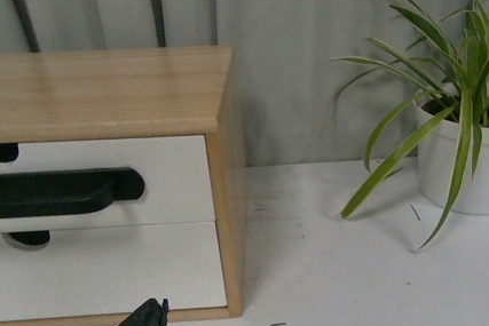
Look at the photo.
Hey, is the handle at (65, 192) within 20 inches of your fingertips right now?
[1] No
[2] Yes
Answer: 2
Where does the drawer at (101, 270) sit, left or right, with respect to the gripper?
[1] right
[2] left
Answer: 2
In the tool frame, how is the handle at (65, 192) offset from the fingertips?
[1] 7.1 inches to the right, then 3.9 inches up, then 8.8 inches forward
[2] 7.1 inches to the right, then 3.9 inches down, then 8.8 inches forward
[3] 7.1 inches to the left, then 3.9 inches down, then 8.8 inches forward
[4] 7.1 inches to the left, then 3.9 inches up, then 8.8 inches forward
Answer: 3
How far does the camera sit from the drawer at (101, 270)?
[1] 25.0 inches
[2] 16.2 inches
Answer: 2
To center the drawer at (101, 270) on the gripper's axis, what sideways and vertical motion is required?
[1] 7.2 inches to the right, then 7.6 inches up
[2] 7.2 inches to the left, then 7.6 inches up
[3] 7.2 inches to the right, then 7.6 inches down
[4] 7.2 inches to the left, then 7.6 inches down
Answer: 4
